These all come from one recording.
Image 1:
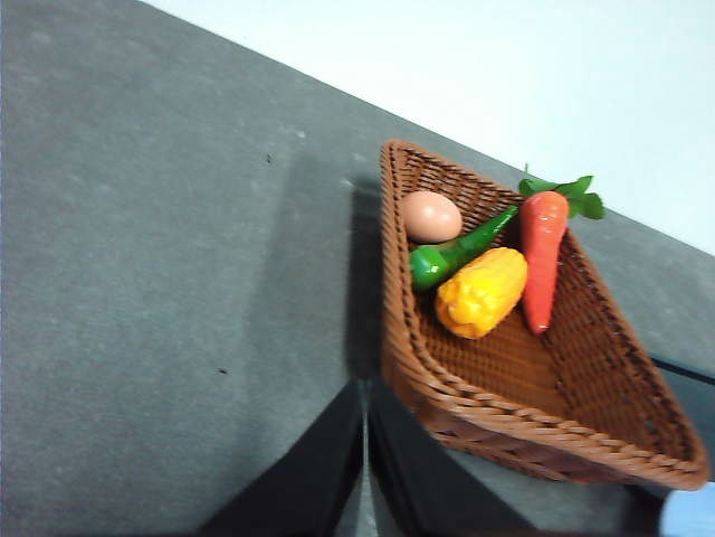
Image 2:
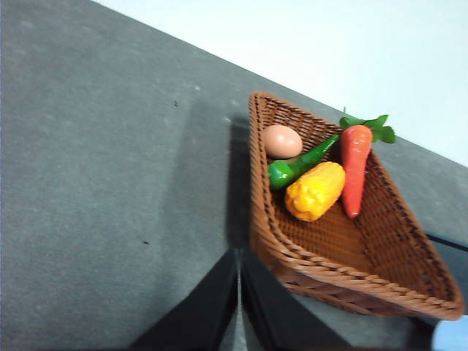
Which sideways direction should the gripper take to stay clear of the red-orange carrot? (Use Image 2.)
Left.
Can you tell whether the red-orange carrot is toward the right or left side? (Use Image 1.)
Right.
